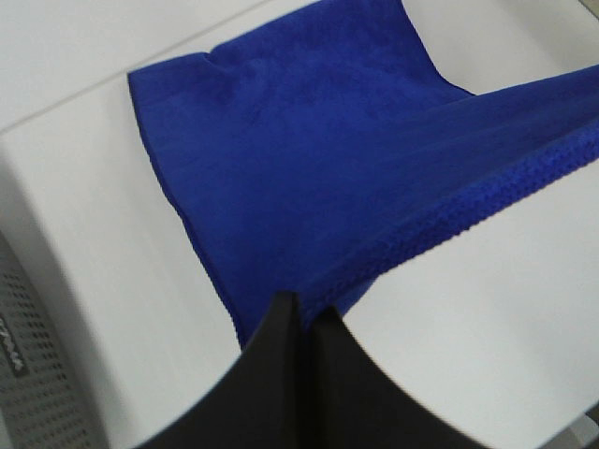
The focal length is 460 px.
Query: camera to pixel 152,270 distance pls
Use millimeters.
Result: 476
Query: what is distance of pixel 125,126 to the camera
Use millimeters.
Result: 520
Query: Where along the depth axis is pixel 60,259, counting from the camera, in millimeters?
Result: 478
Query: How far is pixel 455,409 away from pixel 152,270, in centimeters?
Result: 32.6
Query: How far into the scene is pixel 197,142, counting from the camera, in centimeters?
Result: 49.8
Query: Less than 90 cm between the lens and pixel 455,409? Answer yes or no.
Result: Yes
